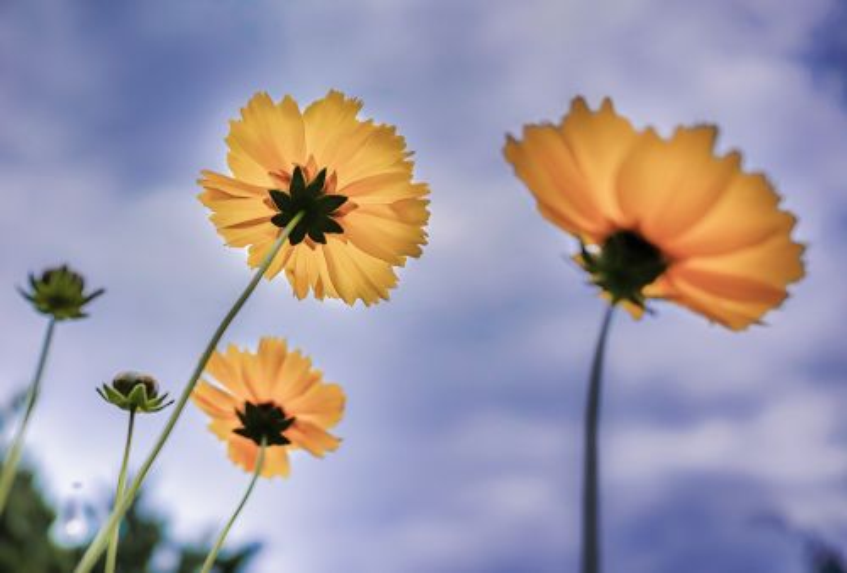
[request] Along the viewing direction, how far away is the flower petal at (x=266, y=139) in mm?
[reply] ~287mm
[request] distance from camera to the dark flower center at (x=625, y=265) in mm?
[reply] ~209mm
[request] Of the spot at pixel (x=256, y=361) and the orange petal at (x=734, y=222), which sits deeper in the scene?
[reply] the spot at pixel (x=256, y=361)
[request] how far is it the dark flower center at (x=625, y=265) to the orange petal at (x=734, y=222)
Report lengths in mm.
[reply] ~19mm
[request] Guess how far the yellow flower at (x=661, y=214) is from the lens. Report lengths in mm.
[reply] ~209mm
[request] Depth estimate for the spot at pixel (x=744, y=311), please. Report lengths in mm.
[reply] ~209mm
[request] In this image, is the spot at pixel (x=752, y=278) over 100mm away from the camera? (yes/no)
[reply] yes
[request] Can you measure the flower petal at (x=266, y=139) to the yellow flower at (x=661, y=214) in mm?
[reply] ~109mm
